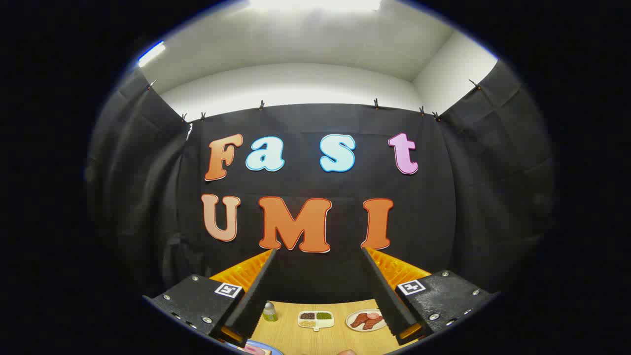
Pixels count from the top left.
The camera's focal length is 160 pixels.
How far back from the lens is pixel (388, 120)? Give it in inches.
Approx. 31.5 inches
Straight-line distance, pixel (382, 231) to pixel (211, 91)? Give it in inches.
Approx. 79.5 inches
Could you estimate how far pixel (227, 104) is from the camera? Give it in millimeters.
Approx. 1079 millimeters
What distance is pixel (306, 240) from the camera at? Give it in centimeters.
Approx. 70.7 centimeters
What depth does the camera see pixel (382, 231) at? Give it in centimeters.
Approx. 70.6 centimeters
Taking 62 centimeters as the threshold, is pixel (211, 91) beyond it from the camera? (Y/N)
Y
